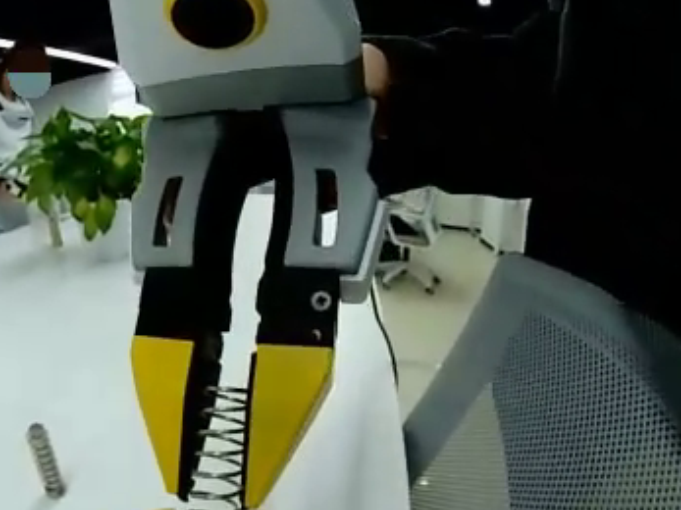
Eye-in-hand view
From the viewpoint of this photo, the spring at pixel (48,459) is 0.187 m away.
The depth of the surface at (283,214) is 0.131 m.
From the lens, the surface at (55,146) is about 0.647 m away.
The estimated depth of the surface at (185,165) from the camera is 0.132 m.
In camera coordinates, the surface at (79,446) has a depth of 0.247 m.
The surface at (108,255) has a depth from the camera of 0.749 m.
The vector from the surface at (536,291) to the spring at pixel (48,459) has a length of 0.346 m.
